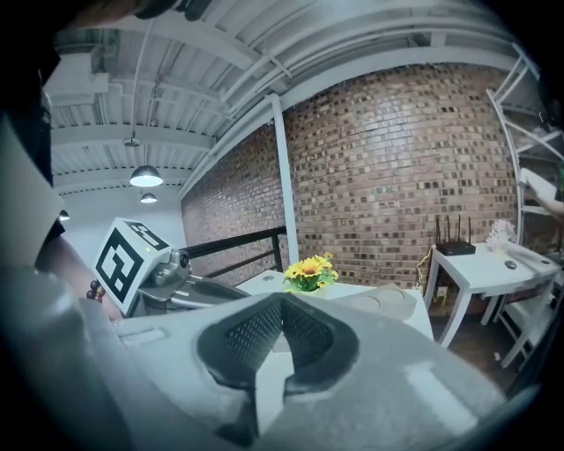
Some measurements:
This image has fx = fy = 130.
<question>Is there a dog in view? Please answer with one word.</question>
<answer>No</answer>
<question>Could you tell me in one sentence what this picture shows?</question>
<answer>A fisheye view past a gripper's dark, textured fingers shows a room with a brick wall, white tables, yellow flowers and a cube with black-and-white markers.</answer>
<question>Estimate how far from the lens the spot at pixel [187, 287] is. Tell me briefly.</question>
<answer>0.126m.</answer>
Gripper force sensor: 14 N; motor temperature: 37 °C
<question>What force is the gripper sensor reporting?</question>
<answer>14 N</answer>
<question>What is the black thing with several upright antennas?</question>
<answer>It looks like a wireless router.</answer>
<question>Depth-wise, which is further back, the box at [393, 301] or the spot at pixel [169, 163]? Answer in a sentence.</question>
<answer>The spot at pixel [169, 163] is farther.</answer>
